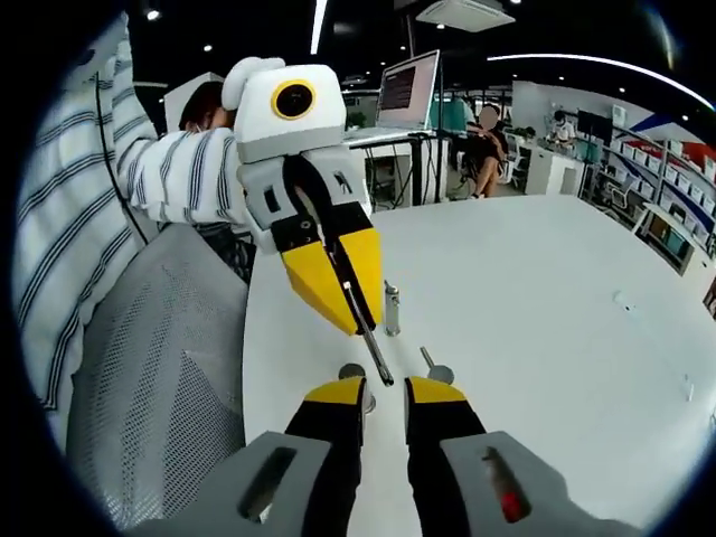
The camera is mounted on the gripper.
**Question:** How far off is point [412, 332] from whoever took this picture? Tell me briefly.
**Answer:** The camera depth at point [412, 332] is 26.6 centimeters.

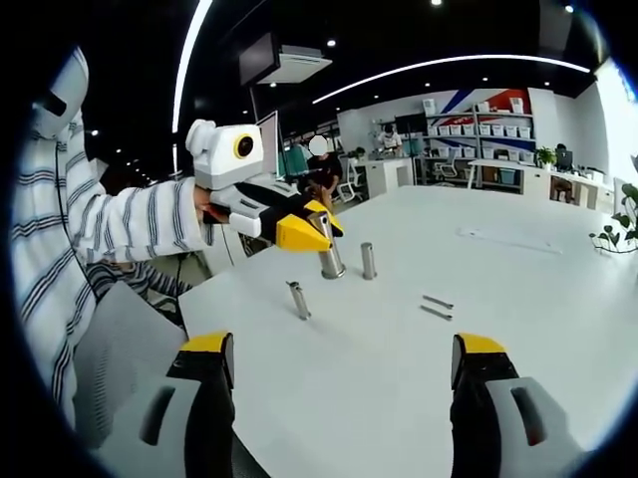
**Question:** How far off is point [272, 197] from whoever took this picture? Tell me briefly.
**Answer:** The camera depth at point [272, 197] is 22.3 centimeters.

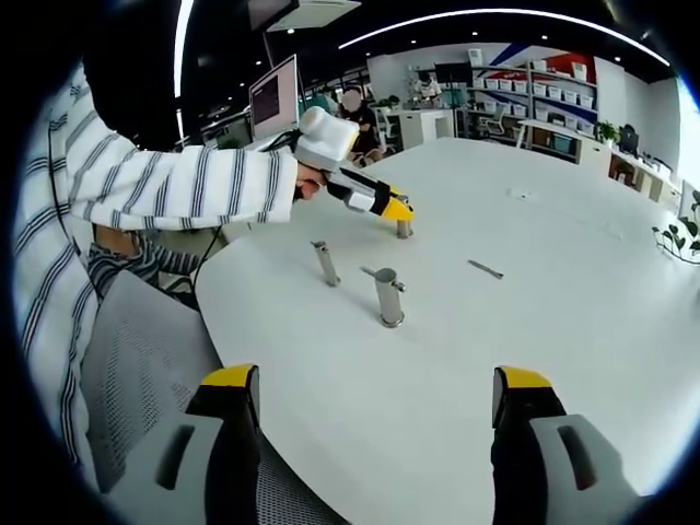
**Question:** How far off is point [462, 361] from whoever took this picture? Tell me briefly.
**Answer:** The camera depth at point [462, 361] is 19.2 centimeters.

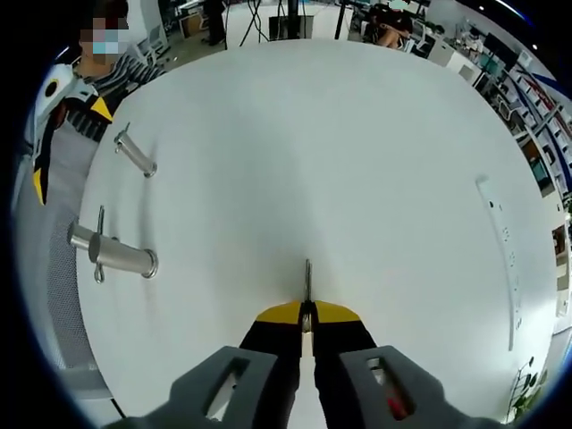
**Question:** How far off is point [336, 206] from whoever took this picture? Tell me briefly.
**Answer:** The camera depth at point [336, 206] is 15.0 centimeters.

